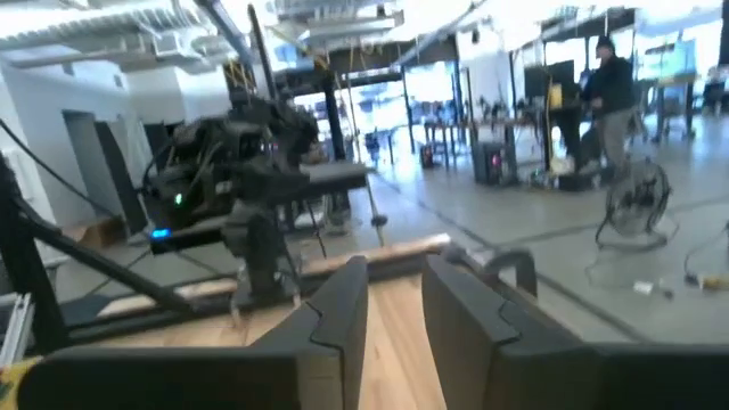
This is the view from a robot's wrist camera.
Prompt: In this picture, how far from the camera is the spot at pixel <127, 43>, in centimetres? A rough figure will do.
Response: Approximately 460 cm

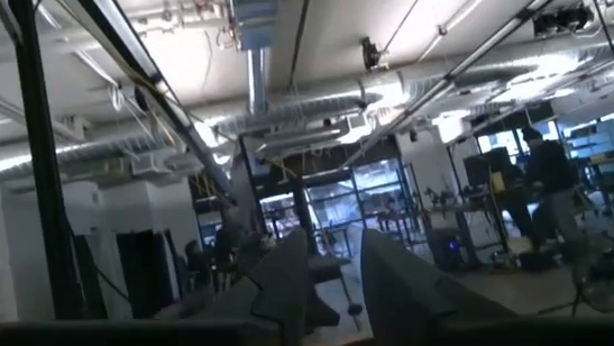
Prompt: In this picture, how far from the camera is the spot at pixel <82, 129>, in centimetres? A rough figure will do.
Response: Approximately 455 cm

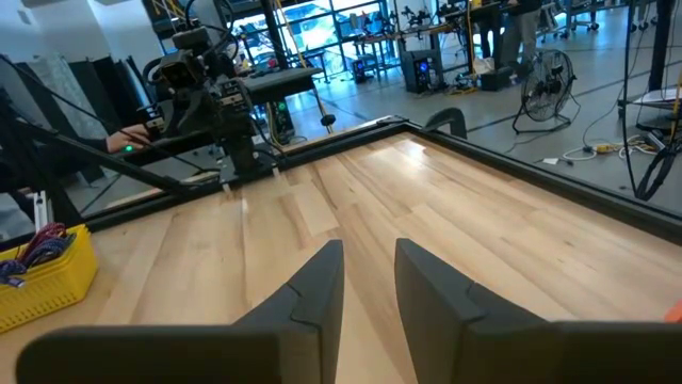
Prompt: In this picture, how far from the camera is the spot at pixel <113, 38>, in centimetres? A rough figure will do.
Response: Approximately 485 cm

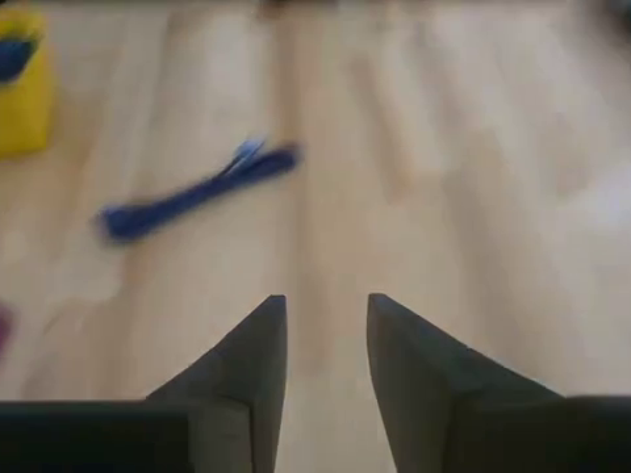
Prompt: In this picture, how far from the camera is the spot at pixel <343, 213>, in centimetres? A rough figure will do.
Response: Approximately 34 cm

